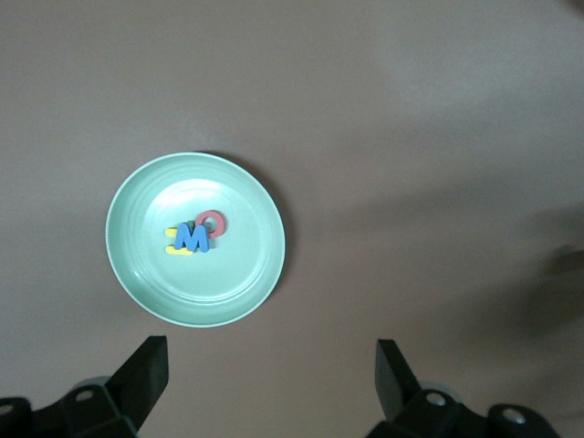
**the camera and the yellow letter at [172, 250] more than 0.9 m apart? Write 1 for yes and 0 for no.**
0

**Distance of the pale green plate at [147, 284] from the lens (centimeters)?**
41.3 cm

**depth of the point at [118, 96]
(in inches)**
15.0 in

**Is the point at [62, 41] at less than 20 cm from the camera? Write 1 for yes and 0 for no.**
0

